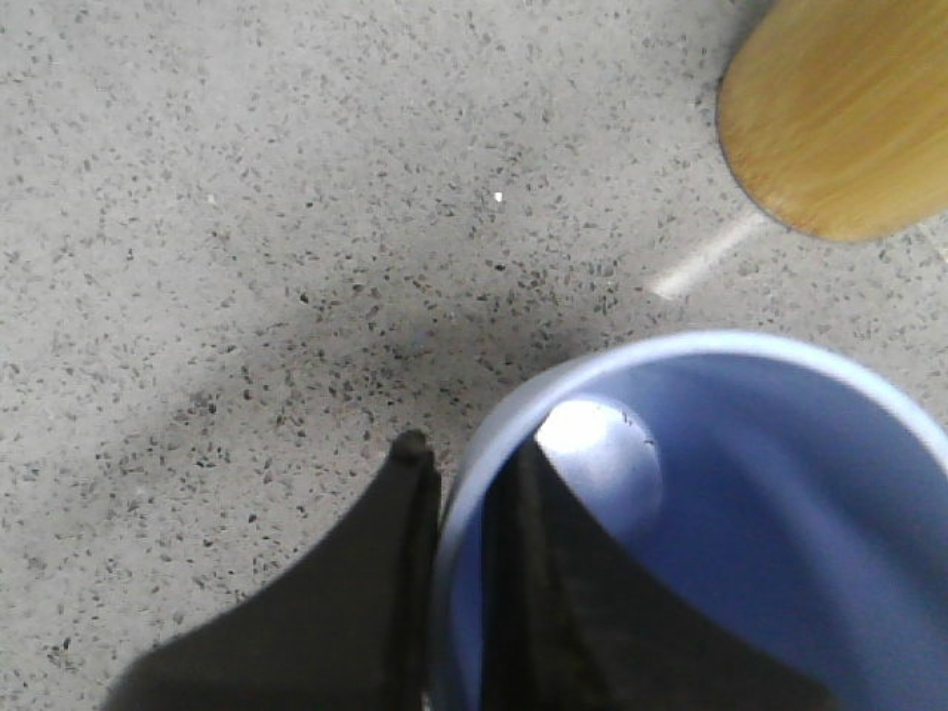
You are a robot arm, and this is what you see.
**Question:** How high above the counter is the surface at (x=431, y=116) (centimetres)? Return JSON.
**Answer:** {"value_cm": 0.0}

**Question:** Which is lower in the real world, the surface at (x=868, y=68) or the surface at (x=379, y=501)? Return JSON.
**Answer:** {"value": "surface at (x=868, y=68)"}

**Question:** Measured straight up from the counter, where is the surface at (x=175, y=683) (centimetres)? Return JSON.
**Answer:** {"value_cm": 16.0}

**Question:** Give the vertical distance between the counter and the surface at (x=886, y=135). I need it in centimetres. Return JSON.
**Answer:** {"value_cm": 6.1}

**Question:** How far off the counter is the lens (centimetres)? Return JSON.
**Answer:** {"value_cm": 22.1}

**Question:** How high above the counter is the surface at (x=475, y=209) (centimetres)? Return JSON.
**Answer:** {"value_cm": 0.0}

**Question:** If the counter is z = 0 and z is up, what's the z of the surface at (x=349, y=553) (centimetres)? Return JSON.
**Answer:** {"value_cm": 13.6}

